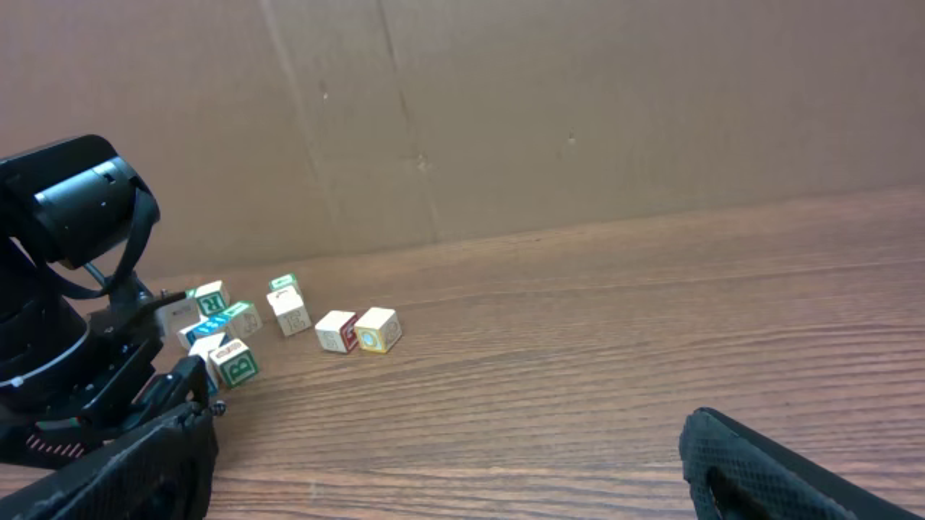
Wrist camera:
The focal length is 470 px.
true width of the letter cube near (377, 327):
4.6 centimeters
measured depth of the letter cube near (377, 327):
43.2 centimeters
